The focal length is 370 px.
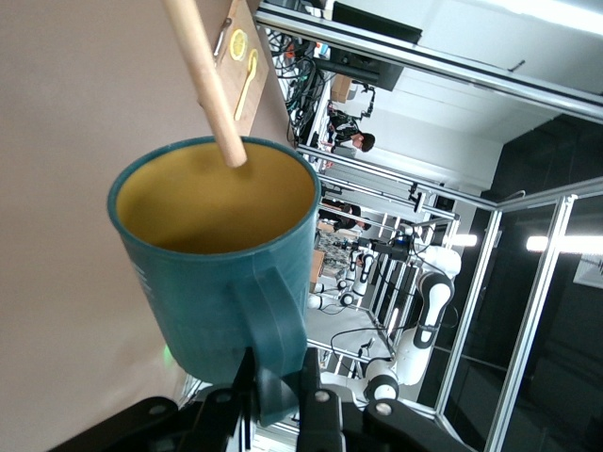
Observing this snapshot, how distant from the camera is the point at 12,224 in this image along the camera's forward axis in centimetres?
37.9

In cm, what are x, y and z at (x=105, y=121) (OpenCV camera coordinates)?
(-25.6, -14.0, 46.6)

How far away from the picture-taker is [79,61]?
0.398 meters

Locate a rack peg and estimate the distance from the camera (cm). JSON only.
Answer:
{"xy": [204, 75], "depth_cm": 12.5}

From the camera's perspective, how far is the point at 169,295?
0.127 m

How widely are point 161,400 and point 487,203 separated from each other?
80.77 inches

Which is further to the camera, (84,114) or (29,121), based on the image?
(84,114)

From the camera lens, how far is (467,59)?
0.798m

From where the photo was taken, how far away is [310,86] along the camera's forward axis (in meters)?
1.640

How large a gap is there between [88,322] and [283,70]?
1.001 m

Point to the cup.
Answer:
(220,254)

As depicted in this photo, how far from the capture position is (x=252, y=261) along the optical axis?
11.8 cm

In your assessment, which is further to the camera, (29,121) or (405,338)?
(405,338)

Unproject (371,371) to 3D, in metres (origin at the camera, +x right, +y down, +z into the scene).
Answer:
(0.238, 0.500, 1.288)

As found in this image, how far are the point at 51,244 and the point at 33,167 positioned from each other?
104 millimetres

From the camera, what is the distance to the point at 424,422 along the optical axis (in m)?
0.104

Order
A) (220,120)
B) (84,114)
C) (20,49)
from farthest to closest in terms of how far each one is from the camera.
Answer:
(84,114) → (20,49) → (220,120)

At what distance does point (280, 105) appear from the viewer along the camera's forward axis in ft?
4.431

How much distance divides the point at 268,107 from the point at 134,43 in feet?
2.443
